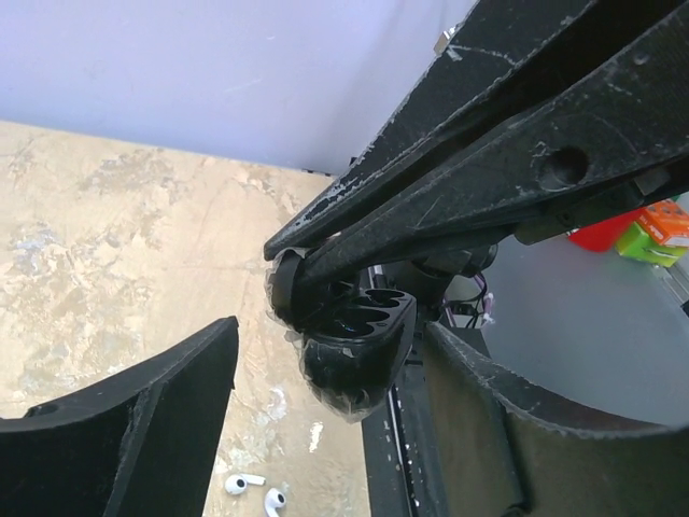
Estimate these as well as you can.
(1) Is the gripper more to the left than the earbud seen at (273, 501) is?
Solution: No.
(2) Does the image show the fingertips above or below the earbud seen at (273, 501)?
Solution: Above.
